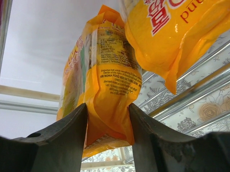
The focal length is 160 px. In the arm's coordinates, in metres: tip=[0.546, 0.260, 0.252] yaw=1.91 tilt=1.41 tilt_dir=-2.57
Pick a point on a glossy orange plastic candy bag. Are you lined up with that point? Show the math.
Glossy orange plastic candy bag: at (113, 79)
Spot straight below the gripper: (221, 128)
Offset right in the picture ≈ 0.027 m (as if seen from straight overhead; perspective puts the point's pixel left of the landing spot)
Offset up in the picture ≈ 0.015 m
Picture right, in the arm's axes = (cos(yaw), sin(yaw)) = (cos(1.91), sin(1.91)) = (-0.333, 0.943)
Picture up, in the arm's axes = (-sin(yaw), cos(yaw)) = (-0.943, -0.333)
Move = offset right × picture right + offset up × picture up = 0.027 × (-0.333, 0.943) + 0.015 × (-0.943, -0.333) = (-0.023, 0.020) m
Target = tip + move = (0.546, 0.260) + (-0.023, 0.020) = (0.523, 0.280) m
Distance to move = √((-0.023)² + 0.020²) = 0.030 m
Lined up (within 0.02 m)? 0.030 ≥ 0.02, so no
